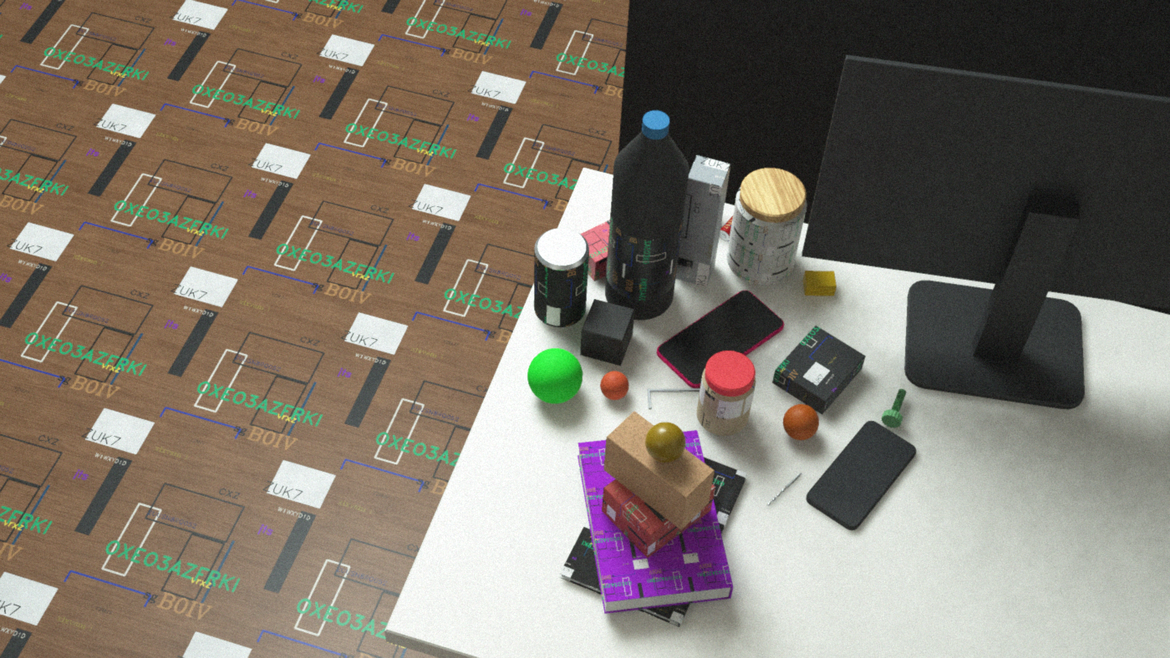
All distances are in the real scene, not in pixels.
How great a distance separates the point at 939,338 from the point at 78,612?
5.020ft

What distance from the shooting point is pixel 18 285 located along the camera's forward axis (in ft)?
9.944

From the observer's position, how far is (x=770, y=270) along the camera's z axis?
6.467ft

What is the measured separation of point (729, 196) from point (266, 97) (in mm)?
1346

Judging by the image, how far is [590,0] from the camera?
141.39 inches

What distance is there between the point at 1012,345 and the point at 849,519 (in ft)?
1.045

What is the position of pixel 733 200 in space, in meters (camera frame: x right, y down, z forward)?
(0.232, -0.201, 2.431)

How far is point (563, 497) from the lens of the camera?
1.801m

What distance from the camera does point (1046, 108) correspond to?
162.9 centimetres

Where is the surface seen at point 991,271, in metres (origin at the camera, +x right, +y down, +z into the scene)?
(0.482, -0.068, 1.843)

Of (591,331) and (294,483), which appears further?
(294,483)

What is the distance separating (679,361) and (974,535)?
40.6cm

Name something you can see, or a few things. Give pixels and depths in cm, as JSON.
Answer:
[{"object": "ball", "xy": [801, 422], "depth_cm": 182.8}]

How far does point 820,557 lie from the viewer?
1764mm

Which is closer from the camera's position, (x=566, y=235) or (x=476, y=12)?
(x=566, y=235)

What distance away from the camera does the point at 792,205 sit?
1904 mm

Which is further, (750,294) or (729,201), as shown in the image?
(729,201)

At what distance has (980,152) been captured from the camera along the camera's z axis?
5.557ft
